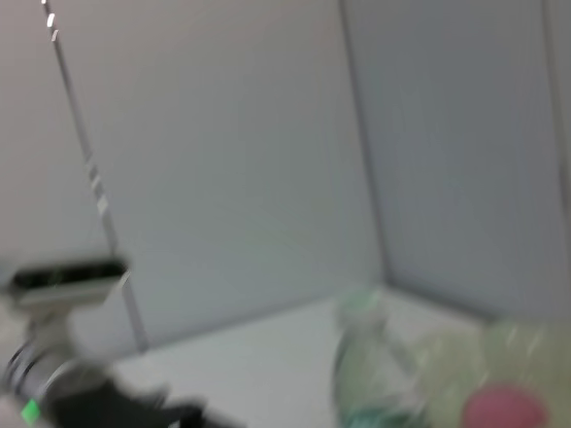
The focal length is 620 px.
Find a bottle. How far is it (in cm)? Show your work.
Position in the image: (379, 401)
Edge pixels: (335, 403), (418, 390)
Size in pixels = √((418 − 335)² + (403 − 390)²) = 84 px
Actual size ≈ 5.6 cm
Distance = focal length × actual size / size in pixels = 620 × 5.6 / 84 = 41.3 cm
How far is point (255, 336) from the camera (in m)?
0.83
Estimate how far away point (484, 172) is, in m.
0.73
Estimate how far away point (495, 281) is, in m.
0.77
